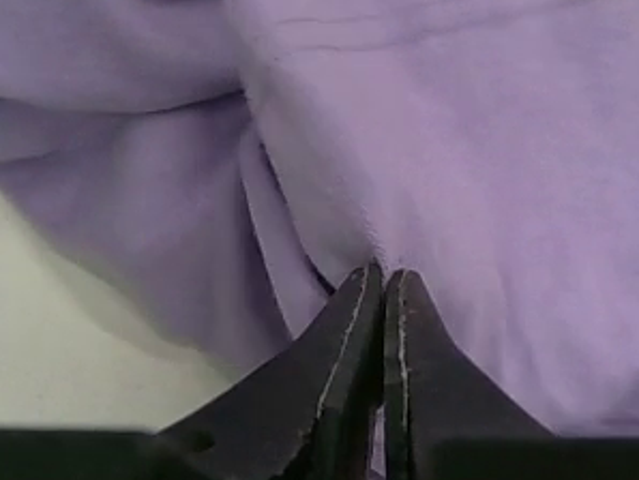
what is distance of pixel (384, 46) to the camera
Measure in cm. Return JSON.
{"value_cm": 17.0}
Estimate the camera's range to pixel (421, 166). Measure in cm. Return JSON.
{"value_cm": 16.4}
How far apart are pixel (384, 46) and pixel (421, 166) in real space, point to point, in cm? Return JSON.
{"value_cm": 2.7}
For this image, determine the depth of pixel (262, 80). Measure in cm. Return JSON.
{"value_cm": 16.4}
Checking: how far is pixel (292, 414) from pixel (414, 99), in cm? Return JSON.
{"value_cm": 9.7}
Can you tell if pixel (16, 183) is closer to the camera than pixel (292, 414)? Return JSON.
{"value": false}
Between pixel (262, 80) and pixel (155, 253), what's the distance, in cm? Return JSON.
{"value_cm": 5.5}
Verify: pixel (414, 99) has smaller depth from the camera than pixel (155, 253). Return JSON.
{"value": true}
